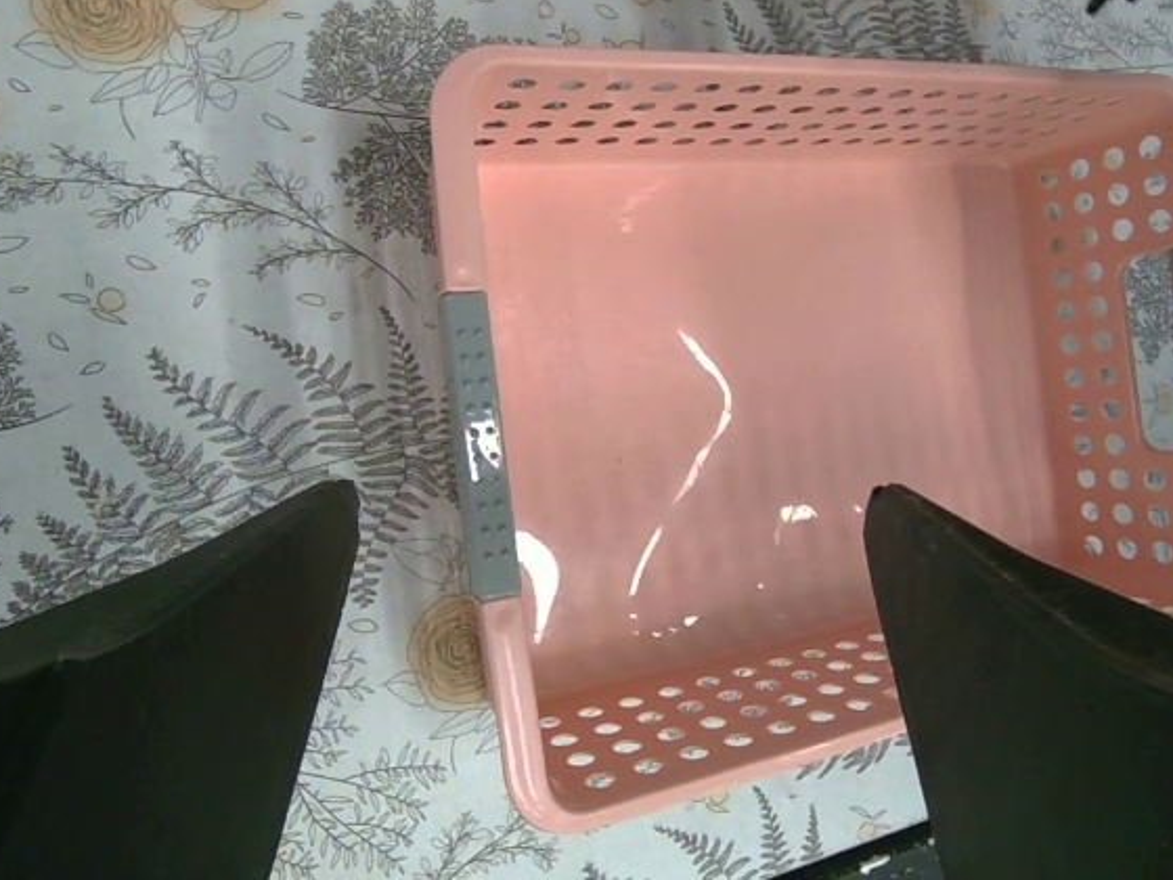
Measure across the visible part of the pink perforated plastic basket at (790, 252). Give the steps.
Real size ≈ 20.7 cm
Edge pixels: (799, 58), (883, 736)
Size in pixels = √((883 - 799)² + (736 - 58)²) = 683 px
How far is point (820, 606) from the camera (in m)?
0.361
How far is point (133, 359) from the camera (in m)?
0.275
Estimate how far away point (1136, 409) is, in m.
0.371
